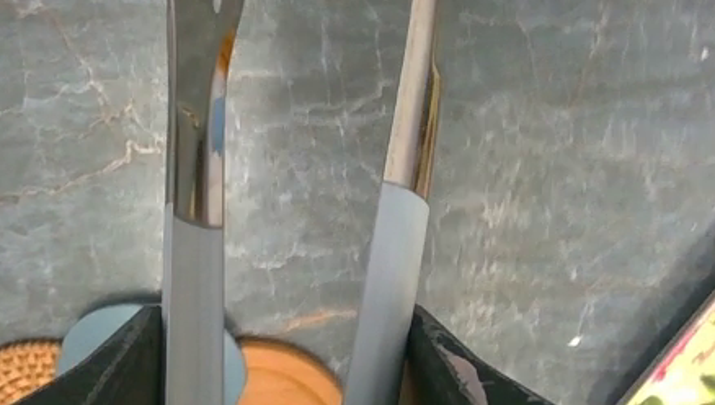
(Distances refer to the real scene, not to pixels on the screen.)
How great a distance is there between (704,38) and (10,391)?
1.082 ft

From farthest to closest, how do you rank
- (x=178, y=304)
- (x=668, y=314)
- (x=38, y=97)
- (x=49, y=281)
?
(x=668, y=314) > (x=49, y=281) > (x=38, y=97) > (x=178, y=304)

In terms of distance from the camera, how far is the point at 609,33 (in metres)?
0.290

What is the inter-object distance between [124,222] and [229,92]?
7.2 cm

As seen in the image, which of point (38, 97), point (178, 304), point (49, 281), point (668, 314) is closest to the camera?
point (178, 304)

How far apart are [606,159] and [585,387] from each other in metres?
0.107

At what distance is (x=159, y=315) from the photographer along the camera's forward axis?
0.131 meters

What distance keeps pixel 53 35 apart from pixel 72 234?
0.083 metres

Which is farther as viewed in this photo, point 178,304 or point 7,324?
point 7,324

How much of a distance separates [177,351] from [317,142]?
0.181 meters

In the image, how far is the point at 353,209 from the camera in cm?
30.1

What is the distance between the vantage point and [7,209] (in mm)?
289

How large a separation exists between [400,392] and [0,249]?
0.234 meters

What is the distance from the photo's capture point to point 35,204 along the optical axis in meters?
0.289

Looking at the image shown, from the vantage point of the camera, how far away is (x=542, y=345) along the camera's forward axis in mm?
325

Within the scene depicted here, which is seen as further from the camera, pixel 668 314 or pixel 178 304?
pixel 668 314

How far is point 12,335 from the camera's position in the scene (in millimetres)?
303

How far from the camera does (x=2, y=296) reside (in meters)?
0.298

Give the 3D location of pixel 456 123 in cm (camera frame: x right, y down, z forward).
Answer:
(3.9, -3.2, 29.4)

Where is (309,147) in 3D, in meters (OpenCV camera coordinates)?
(-0.021, -0.022, 0.292)

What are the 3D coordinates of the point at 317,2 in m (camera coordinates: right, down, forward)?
(-0.016, -0.077, 0.277)

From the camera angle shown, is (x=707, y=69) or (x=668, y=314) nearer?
(x=707, y=69)

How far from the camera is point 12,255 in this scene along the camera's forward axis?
0.964 feet
